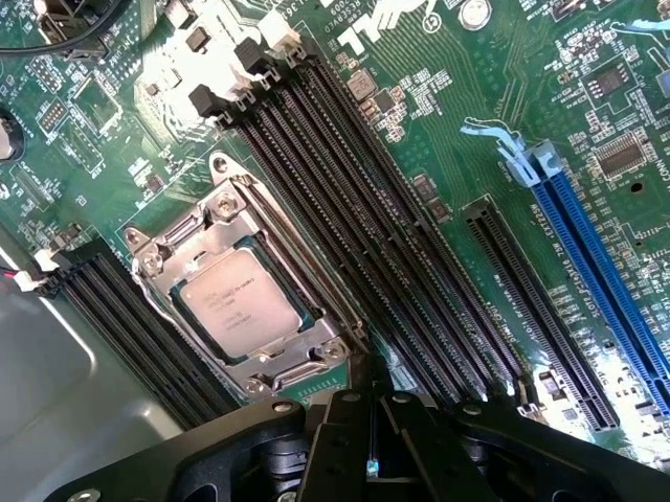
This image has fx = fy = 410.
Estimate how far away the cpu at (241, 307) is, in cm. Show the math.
Physical size ≈ 4.0 cm
Edge pixels: (209, 265), (268, 343)
Size in pixels = √((268 − 209)² + (343 − 265)²) = 98 px
Distance = focal length × physical size ÷ size in pixels = 410 × 4.0 ÷ 98 = 16.7 cm
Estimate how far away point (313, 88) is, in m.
0.128
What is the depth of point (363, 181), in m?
0.134
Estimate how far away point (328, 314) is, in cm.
15.9
